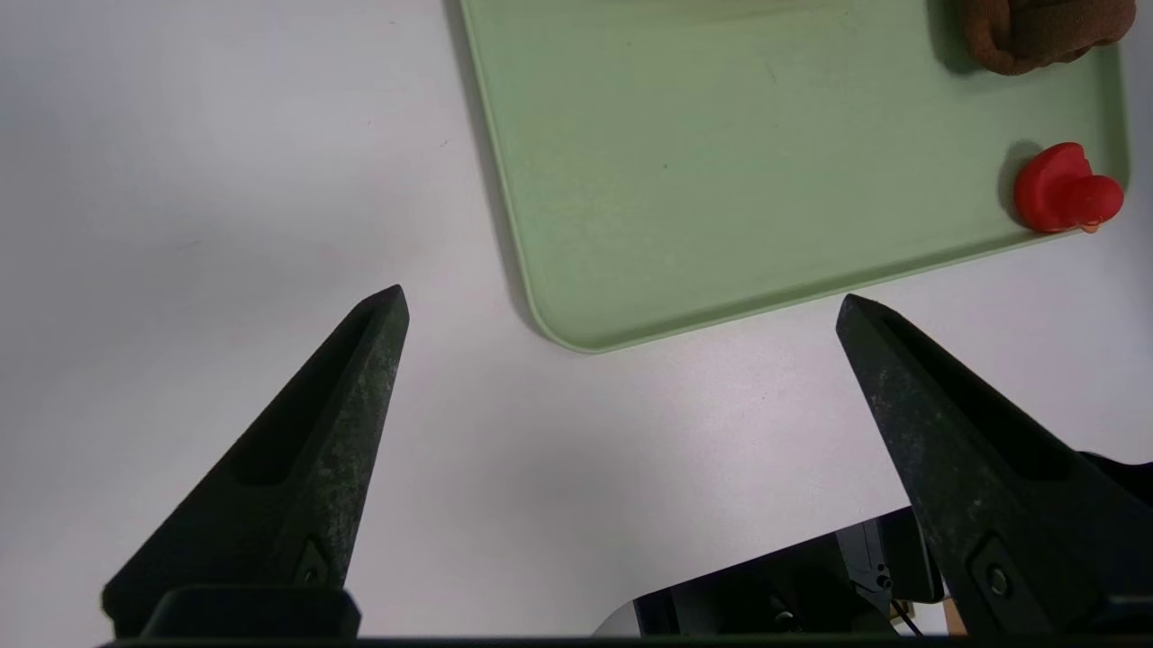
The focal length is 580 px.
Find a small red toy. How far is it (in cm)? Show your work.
Pixel: (1066, 199)
Edge pixels: (1030, 161), (1097, 229)
Size in the image = sqrt((1097 - 1030)**2 + (229 - 161)**2) = 95 px
Physical size ~ 5.1 cm
Depth = focal length * physical size / size in the image = 580 * 5.1 / 95 = 31.1 cm
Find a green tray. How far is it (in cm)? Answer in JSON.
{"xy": [762, 149], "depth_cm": 31.9}
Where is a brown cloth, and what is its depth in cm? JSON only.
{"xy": [1027, 34], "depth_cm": 30.5}
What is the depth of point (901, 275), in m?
0.330
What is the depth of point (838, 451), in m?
0.343
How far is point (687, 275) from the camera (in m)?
0.315
